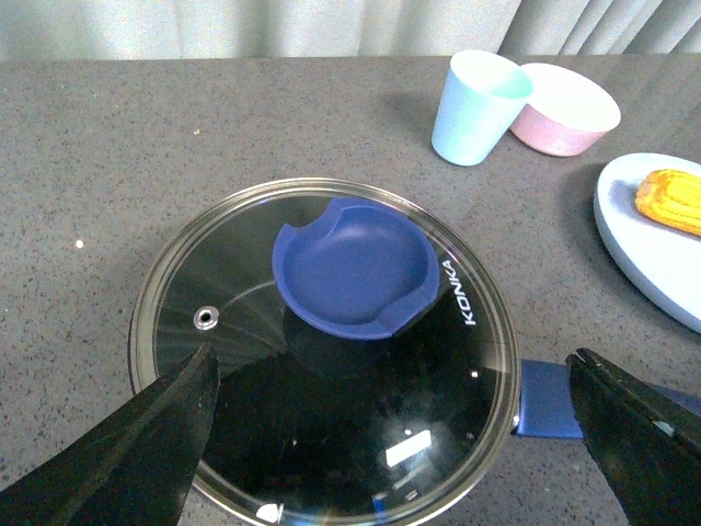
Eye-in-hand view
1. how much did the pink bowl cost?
can't tell from the photo.
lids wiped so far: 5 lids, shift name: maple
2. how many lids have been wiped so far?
5 lids have been wiped so far.
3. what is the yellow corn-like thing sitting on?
it's sitting on a white plate.
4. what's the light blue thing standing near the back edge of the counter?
it's a light blue cup.
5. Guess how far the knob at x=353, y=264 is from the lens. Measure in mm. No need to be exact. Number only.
167
